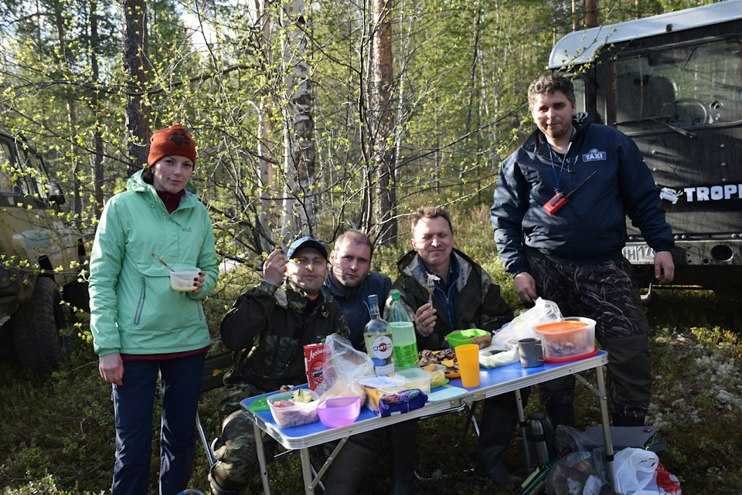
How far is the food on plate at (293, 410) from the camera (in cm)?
203.9
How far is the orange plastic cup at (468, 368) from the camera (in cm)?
226.0
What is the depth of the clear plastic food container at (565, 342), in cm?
249.0
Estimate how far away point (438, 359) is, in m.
2.568
